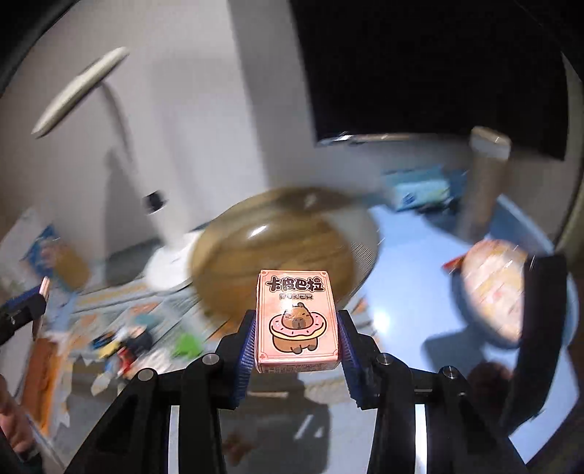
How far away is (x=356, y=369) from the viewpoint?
0.081 m

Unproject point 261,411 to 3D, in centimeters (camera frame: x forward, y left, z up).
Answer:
(20.5, 3.7, -17.0)

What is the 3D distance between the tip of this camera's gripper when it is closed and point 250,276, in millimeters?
234

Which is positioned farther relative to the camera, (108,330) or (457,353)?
(108,330)

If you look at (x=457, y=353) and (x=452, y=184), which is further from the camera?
(x=452, y=184)

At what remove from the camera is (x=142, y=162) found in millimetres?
351

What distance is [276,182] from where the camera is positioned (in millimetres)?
438

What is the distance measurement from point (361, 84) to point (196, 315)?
417 millimetres

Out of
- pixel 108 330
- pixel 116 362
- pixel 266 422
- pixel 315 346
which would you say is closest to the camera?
pixel 315 346

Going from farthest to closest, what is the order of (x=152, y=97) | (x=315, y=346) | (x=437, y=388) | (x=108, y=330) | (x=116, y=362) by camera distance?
(x=108, y=330), (x=152, y=97), (x=116, y=362), (x=315, y=346), (x=437, y=388)

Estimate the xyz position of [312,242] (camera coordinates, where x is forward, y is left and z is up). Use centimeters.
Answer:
(38.4, -3.1, 2.6)

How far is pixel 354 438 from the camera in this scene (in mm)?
167

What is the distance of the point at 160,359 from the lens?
0.251 metres

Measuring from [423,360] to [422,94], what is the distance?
37.4cm

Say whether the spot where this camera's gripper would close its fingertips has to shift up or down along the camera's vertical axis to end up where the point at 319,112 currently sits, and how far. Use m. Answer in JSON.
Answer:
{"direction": "up", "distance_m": 0.237}

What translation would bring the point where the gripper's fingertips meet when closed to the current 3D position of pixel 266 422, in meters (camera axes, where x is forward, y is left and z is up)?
(0.066, 0.031, -0.141)

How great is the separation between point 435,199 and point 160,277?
1.872 ft

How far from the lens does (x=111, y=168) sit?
33.8 cm

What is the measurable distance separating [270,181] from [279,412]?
39.8 centimetres

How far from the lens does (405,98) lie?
0.242 m

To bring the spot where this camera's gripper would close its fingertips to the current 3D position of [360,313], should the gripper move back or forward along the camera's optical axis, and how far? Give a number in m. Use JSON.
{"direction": "forward", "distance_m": 0.146}

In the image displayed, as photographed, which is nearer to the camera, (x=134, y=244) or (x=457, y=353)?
(x=457, y=353)

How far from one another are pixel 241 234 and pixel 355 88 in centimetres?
30.5

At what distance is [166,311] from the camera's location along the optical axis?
1.085ft

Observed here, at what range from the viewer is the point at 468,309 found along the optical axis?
0.238 metres

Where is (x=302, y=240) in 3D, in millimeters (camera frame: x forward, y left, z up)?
(394, -14, 31)

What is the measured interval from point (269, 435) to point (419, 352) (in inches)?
7.62
